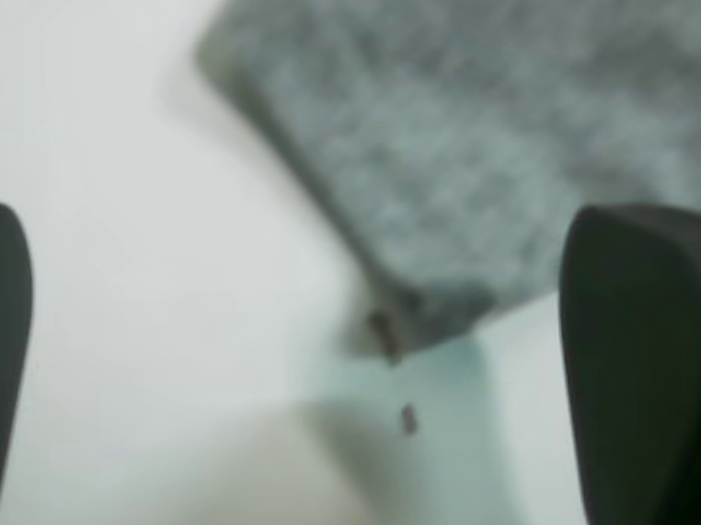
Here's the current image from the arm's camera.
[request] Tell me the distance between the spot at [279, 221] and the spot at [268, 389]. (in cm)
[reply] 3.3cm.
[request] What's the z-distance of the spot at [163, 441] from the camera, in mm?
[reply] 148mm.
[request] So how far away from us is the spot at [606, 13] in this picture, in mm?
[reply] 165mm.
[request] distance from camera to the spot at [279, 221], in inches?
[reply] 6.5in.
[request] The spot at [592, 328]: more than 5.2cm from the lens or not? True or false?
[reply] True.
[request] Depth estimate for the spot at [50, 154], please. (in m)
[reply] 0.175m.
